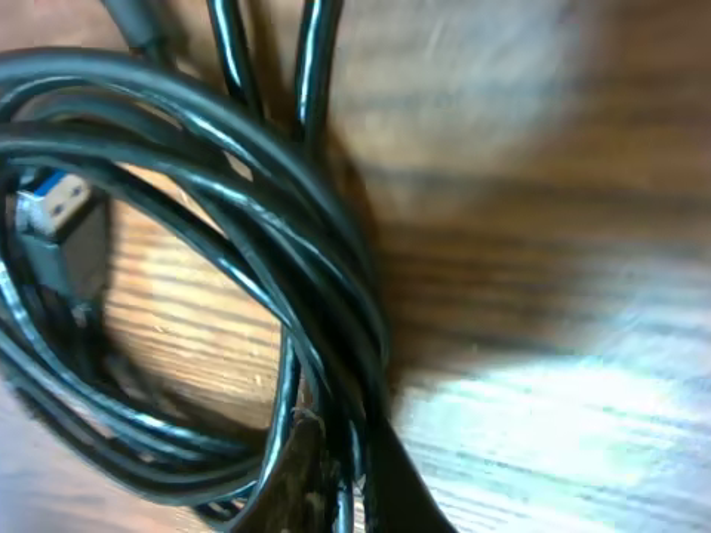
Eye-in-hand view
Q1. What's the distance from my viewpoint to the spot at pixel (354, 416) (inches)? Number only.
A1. 3.4

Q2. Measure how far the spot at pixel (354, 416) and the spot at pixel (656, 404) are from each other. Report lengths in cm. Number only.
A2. 5.3

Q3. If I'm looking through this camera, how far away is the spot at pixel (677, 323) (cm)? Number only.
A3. 7.5

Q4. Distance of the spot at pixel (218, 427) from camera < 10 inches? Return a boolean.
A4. True

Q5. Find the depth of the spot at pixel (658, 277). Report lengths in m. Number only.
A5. 0.073

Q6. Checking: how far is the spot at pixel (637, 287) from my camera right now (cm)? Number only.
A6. 7.5

